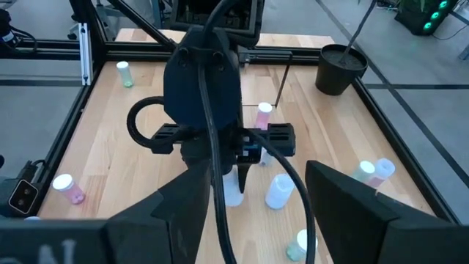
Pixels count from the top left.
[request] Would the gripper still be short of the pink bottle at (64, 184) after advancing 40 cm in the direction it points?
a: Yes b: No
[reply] b
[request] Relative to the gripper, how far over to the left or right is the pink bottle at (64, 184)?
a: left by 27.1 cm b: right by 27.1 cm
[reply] a
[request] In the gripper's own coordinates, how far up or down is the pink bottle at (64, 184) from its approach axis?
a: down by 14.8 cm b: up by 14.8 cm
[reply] a
